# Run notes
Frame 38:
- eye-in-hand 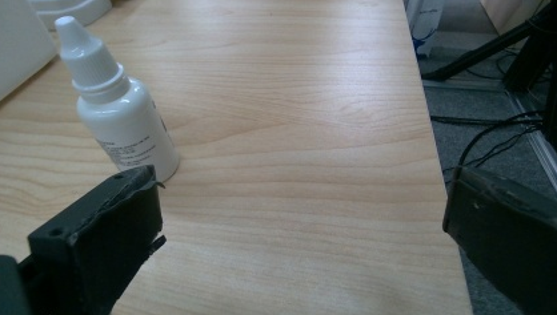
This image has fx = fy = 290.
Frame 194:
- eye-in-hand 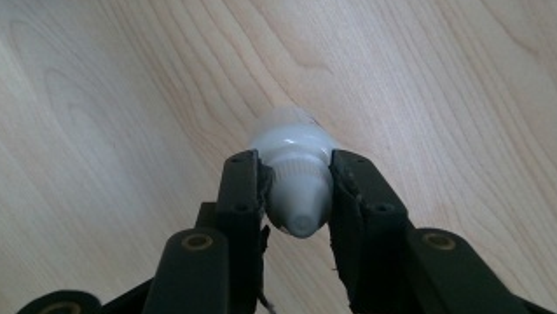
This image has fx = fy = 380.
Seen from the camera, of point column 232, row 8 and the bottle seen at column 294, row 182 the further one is point column 232, row 8.
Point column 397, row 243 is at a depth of 3.0 in.
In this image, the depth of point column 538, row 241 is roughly 8.7 in.
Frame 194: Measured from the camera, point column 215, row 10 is 7.6 in away.
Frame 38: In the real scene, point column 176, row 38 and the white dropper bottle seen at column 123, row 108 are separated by 6.6 in, point to point.
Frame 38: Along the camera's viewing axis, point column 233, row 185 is 6.0 in out.
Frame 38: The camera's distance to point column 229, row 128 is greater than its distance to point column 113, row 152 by 1.9 in.
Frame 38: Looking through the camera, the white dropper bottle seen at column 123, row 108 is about 4.7 in away.
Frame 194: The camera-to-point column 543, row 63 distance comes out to 7.9 in.
